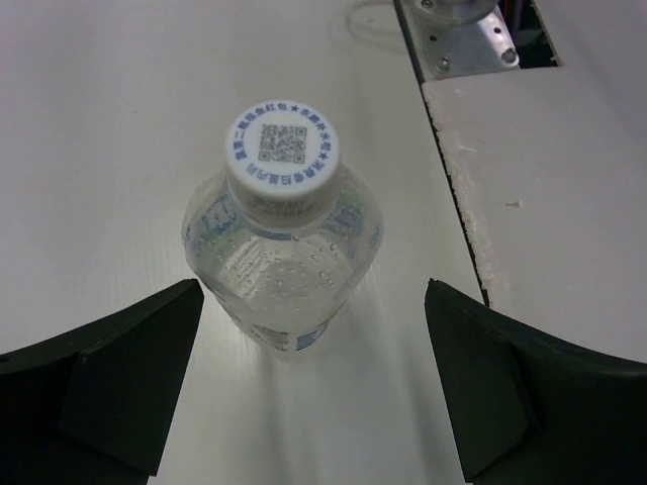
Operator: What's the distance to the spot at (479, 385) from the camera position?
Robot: Around 10.0 centimetres
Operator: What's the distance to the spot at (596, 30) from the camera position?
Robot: Around 36.6 centimetres
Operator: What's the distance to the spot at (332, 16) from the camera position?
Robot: Around 36.0 centimetres
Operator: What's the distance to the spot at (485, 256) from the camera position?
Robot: Around 29.4 centimetres
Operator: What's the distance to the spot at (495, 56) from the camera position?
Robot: Around 34.7 centimetres
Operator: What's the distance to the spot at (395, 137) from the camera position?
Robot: Around 32.5 centimetres
